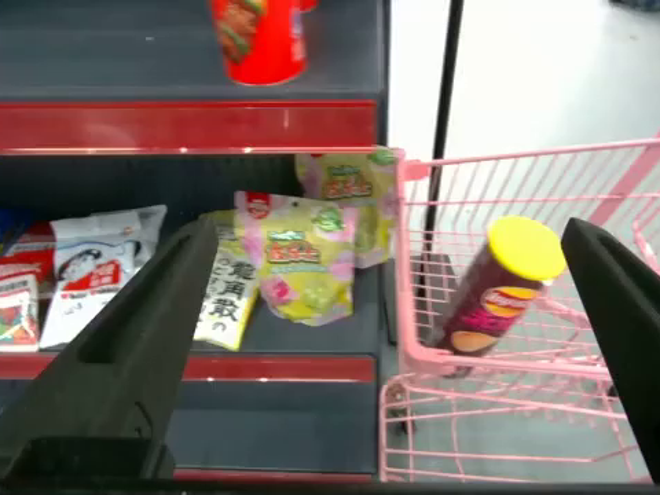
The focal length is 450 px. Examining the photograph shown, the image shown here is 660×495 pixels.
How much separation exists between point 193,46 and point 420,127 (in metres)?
1.549

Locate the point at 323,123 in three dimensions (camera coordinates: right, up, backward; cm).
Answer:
(-0.4, 9.8, -35.8)

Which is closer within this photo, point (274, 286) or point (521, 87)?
point (274, 286)

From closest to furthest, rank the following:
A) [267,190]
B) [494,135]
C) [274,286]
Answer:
[274,286] < [267,190] < [494,135]

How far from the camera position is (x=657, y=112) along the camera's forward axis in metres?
2.024

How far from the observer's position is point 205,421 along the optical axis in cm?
101.5

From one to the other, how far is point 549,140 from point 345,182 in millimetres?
1555

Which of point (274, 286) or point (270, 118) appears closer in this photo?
point (270, 118)

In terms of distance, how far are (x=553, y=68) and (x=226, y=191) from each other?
217.0 centimetres

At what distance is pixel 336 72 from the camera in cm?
37.1

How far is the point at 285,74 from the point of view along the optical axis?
0.358 m

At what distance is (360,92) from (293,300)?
15.08 inches

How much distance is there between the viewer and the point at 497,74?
2260 millimetres

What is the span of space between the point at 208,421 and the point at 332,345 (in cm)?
49.7

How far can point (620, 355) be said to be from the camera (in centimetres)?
9.5

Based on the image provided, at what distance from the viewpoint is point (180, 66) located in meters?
0.391

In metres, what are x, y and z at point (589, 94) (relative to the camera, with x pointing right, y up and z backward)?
(1.259, 0.744, -2.133)

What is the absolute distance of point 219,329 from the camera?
0.686m

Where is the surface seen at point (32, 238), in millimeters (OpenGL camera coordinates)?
(-542, 16, -856)

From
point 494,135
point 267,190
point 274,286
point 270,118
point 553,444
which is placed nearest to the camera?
point 270,118

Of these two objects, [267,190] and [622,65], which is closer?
[267,190]

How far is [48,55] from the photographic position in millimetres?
426

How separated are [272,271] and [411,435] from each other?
647 millimetres
